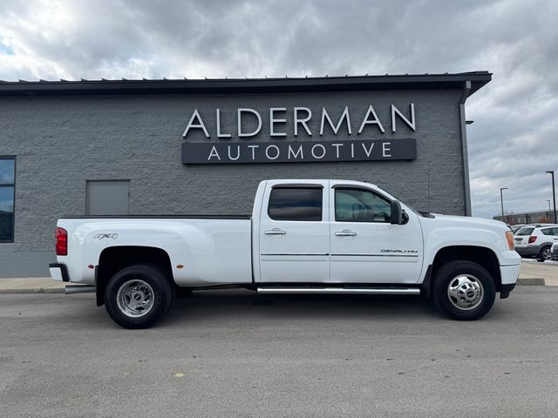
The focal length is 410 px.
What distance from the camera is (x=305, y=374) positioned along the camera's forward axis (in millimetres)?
4016

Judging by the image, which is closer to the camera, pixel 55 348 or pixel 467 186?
pixel 55 348

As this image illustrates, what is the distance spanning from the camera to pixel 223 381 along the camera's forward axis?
3.88 metres

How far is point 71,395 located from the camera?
360 centimetres

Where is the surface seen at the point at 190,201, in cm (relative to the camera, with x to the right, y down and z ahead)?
(-247, -21, 1138)

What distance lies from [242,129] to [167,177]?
2.50m

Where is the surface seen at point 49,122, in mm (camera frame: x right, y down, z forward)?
(-6490, -2451, 11531)

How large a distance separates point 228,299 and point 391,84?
7.50 metres

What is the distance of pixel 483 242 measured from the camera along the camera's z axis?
19.3ft

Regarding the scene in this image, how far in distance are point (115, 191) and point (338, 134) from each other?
255 inches

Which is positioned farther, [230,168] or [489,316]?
[230,168]

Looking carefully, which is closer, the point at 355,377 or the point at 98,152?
the point at 355,377

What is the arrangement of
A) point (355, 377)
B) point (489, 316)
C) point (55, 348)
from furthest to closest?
point (489, 316)
point (55, 348)
point (355, 377)

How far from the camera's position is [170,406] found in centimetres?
338

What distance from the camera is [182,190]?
11398 millimetres

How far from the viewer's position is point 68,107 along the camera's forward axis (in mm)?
11562

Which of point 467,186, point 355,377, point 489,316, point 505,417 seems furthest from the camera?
point 467,186

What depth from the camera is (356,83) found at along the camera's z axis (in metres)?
11.2

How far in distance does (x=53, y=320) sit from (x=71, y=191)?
5.91 metres

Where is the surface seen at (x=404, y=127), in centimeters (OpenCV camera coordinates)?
(355, -230, 1151)

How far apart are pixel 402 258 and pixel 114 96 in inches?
372

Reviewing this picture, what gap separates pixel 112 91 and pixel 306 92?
545 centimetres

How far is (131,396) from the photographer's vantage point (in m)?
3.56
